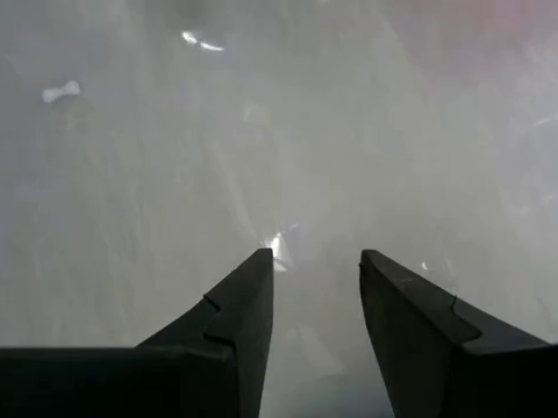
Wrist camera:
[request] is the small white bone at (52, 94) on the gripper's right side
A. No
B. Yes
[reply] A
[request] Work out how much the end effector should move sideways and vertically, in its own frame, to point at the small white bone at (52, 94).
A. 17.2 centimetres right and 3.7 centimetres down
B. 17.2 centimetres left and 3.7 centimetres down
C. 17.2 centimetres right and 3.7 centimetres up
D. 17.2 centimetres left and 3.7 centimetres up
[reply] D
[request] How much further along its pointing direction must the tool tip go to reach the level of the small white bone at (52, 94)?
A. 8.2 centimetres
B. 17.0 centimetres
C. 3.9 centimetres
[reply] B
